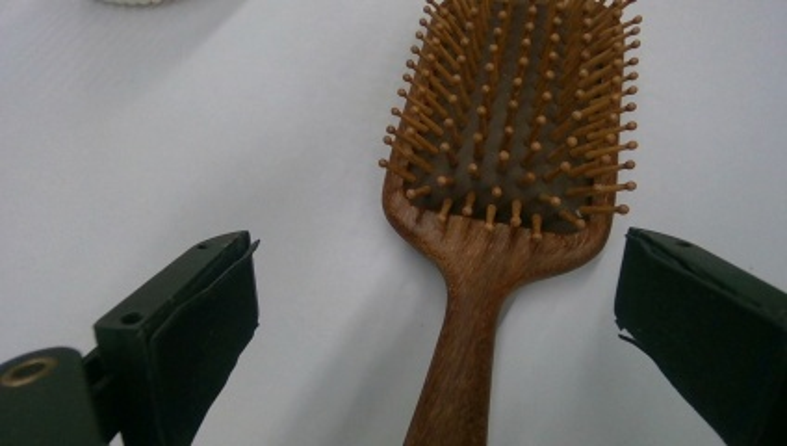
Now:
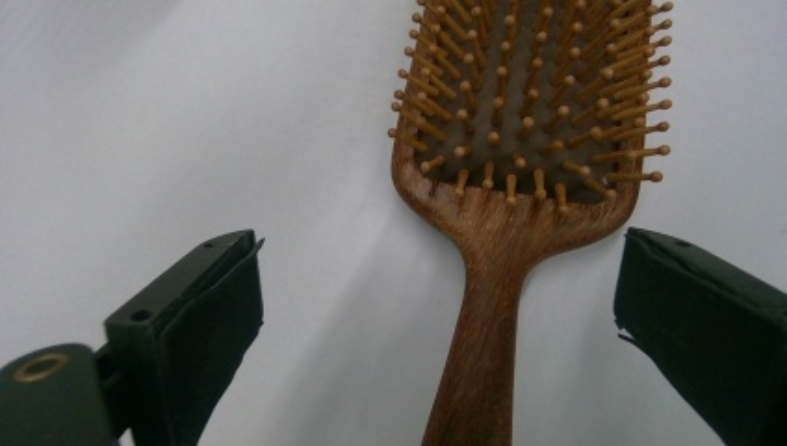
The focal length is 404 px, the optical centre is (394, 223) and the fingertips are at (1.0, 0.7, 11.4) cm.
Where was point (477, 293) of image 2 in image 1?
[456, 314]
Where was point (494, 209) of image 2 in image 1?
[475, 236]
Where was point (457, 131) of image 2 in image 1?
[442, 163]
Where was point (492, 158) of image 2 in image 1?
[474, 190]
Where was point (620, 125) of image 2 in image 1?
[590, 162]
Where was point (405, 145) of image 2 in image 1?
[396, 176]
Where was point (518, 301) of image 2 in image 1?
[496, 325]
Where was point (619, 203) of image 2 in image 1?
[592, 234]
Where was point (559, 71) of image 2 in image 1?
[535, 113]
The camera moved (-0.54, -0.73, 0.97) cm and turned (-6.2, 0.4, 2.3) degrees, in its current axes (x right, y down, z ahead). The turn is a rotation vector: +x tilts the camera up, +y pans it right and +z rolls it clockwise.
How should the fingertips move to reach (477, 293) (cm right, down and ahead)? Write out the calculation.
Match in image 1: (456, 314)
Lens distortion: small
Without the rotation = (456, 314) rotated by (6.2, -0.4, -2.3) degrees = (455, 266)
Disparity in y = 266 - 293 = -27 px
Pixels from centre = 266 - 223 = 43 px
Depth = (focal length * move down - pixels from centre * move ahead) / disparity = (404 * (-0.73) - 43 * 0.97) / (-27) = (-294.92 - 41.71) / (-27) = -336.63 / (-27) = 12.5 cm
Right of the camera = (x - centre x) * depth / focal length = (477 - 394) * 12.5 / 404 = 2.6 cm
Down from the camera = (y - centre y) * depth / focal length = (293 - 223) * 12.5 / 404 = 2.2 cm
From the fingertips = (right, down, depth) - fingertips = (2.6, 2.2, 12.5) - (1.0, 0.7, 11.4) = (1.6, 1.5, 1.1) cm
Is that point where the fingertips would close? maybe
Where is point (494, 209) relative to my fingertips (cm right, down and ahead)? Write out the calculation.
Match in image 1: (475, 236)
Lens distortion: small
Without the rotation = (475, 236) rotated by (6.2, -0.4, -2.3) degrees = (472, 189)
Disparity in x = 472 - 494 = -22 px
Pixels from centre = 472 - 394 = 78 px
Depth = (focal length * move right - pixels from centre * move ahead) / disparity = (404 * (-0.54) - 78 * 0.97) / (-22) = (-218.16 - 75.66) / (-22) = -293.82 / (-22) = 13.4 cm
Right of the camera = (x - centre x) * depth / focal length = (494 - 394) * 13.4 / 404 = 3.3 cm
Down from the camera = (y - centre y) * depth / focal length = (209 - 223) * 13.4 / 404 = -0.5 cm
From the fingertips = (right, down, depth) - fingertips = (3.3, -0.5, 13.4) - (1.0, 0.7, 11.4) = (2.3, -1.2, 2.0) cm
Is that point where the fingertips would close? no
